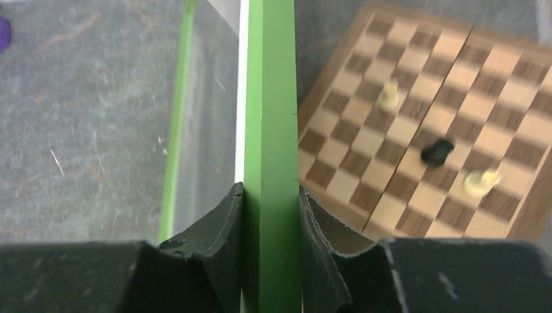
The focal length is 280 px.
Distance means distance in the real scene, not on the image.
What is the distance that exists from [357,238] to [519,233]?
0.989ft

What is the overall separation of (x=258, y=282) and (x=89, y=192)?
1.526ft

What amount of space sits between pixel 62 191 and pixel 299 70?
1.496 ft

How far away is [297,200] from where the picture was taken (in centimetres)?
12.3

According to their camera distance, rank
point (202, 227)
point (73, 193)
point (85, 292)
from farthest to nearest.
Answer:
1. point (73, 193)
2. point (202, 227)
3. point (85, 292)

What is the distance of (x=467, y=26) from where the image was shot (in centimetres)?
34.5

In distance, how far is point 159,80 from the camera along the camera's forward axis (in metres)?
0.494

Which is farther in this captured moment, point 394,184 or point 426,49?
point 426,49

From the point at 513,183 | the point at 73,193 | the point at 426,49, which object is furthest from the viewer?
the point at 73,193

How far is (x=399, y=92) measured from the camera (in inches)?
13.60

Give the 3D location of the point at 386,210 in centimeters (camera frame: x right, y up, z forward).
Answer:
(12.5, -6.0, 31.4)

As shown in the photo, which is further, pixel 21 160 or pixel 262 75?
pixel 21 160

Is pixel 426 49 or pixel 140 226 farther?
pixel 140 226

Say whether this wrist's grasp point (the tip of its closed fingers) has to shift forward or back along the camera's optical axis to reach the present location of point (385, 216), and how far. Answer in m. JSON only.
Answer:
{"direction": "forward", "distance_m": 0.163}

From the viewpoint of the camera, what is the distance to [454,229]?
29.2 centimetres

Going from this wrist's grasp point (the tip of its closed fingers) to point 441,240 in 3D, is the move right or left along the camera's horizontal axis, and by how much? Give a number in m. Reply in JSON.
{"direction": "right", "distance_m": 0.021}

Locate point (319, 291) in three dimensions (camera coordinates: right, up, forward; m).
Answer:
(0.010, -0.031, 0.064)

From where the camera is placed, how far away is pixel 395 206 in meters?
0.313

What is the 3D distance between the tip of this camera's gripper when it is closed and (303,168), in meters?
0.209

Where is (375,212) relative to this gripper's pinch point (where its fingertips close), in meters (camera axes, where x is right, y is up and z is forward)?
(0.115, -0.044, 0.167)

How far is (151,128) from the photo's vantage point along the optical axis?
1.542 feet

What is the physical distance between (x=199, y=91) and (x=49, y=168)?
309 mm

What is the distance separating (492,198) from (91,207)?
1.830ft

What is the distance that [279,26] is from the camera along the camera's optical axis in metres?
0.165

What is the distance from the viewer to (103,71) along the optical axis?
542 millimetres

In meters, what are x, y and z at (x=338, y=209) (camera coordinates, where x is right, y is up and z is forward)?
(0.075, -0.061, 0.328)

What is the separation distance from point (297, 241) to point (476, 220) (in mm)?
257
